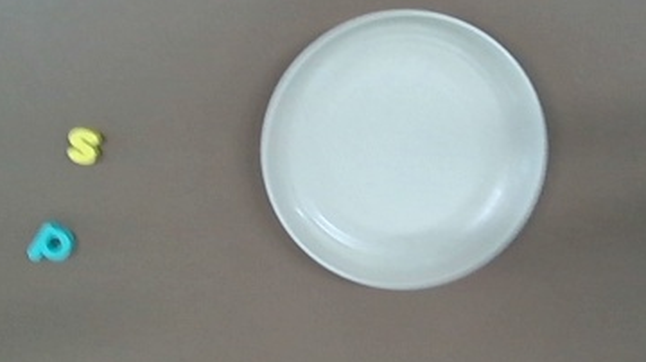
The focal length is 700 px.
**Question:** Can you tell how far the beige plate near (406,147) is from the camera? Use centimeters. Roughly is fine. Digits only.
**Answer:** 50

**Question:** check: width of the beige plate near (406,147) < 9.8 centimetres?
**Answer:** no

